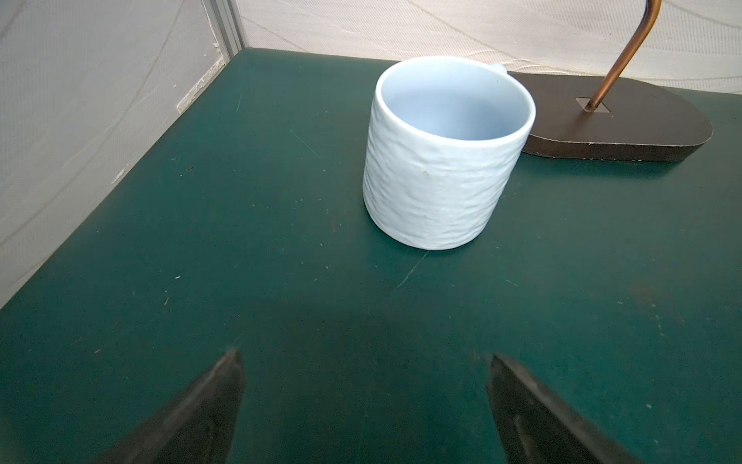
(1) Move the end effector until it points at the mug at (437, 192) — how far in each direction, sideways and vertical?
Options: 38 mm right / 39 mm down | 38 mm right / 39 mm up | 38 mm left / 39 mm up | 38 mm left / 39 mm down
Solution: 38 mm right / 39 mm up
